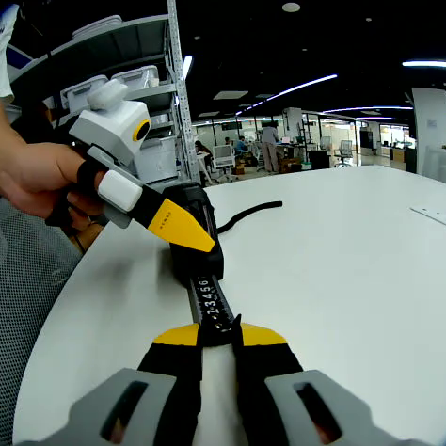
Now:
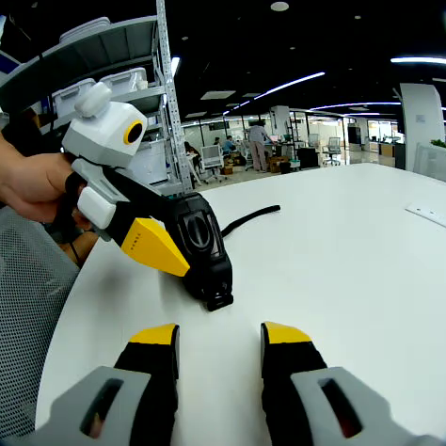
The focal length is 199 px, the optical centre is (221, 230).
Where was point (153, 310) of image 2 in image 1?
[145, 298]
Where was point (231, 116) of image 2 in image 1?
[244, 116]
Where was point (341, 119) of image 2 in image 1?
[353, 123]
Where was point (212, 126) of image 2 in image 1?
[224, 126]
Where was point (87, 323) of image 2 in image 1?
[81, 307]
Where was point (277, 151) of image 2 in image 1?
[288, 153]
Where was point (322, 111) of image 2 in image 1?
[334, 114]
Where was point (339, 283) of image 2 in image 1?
[336, 280]
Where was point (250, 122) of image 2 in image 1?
[263, 123]
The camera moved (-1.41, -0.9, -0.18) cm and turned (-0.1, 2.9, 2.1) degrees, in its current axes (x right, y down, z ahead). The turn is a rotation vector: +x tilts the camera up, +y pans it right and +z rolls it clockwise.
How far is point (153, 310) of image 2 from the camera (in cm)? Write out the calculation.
Match in image 1: (145, 298)
Lens distortion: too large to triangulate
Depth ≈ 16.7 cm
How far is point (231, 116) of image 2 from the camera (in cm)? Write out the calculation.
Match in image 1: (244, 116)
Lens distortion: too large to triangulate
Depth ≈ 535.2 cm
